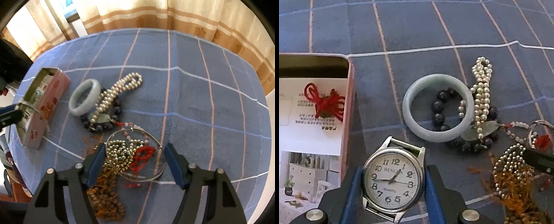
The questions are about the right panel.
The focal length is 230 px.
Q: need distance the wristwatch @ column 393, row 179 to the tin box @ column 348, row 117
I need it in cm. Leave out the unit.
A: 8.8
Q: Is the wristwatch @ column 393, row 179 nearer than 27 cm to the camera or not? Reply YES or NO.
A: YES
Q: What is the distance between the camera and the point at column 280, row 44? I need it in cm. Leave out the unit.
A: 23.7
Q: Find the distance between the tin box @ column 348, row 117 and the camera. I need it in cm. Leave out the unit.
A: 18.2
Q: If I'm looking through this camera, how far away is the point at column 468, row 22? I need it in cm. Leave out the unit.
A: 31.0
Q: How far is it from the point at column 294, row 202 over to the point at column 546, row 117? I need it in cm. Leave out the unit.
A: 31.5
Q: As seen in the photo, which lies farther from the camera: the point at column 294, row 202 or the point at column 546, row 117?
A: point at column 546, row 117
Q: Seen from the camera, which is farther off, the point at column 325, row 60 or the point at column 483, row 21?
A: point at column 483, row 21
